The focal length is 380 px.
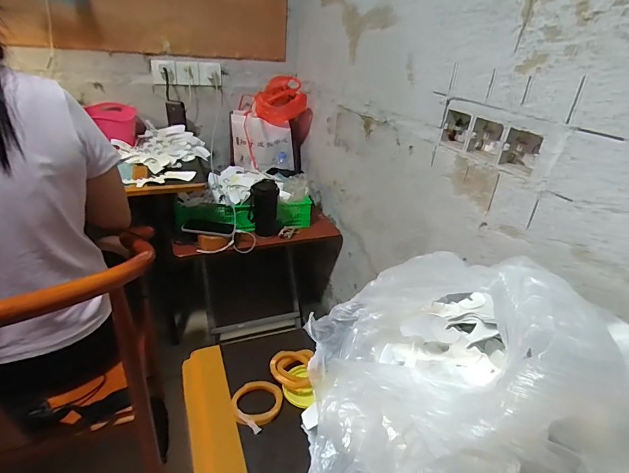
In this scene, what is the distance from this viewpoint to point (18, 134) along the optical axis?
609 mm

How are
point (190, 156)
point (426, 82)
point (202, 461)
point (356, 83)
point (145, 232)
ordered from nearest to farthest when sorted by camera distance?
point (202, 461) → point (426, 82) → point (145, 232) → point (356, 83) → point (190, 156)

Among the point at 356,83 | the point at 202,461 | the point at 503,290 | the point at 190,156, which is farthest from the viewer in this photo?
the point at 190,156

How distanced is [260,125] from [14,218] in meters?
1.029

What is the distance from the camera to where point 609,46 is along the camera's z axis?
54.2 cm

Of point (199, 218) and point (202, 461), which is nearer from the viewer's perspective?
point (202, 461)

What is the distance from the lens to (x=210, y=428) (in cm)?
45.1

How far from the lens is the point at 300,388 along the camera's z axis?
0.498 meters

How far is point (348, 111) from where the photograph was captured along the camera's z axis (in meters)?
1.275

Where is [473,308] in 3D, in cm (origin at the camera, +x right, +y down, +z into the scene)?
(23.4, 10.6, 55.7)

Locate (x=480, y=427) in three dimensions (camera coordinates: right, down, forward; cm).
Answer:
(13.5, 15.5, 30.8)

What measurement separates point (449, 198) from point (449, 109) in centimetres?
19.7

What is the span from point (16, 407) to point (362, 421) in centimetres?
74.5

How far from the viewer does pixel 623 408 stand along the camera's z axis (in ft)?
1.289

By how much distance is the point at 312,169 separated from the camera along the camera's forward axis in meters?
1.643

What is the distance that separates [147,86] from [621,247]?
1557 mm

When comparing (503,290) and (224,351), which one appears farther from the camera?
(224,351)

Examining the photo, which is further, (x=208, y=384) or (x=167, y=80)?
(x=167, y=80)

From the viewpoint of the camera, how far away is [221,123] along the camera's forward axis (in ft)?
5.347

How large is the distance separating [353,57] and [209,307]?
106.7 centimetres

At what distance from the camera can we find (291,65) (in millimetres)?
1658

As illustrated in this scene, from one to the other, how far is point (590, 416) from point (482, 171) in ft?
1.618

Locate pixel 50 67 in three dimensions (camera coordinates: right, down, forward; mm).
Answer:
(-948, -608, 1362)
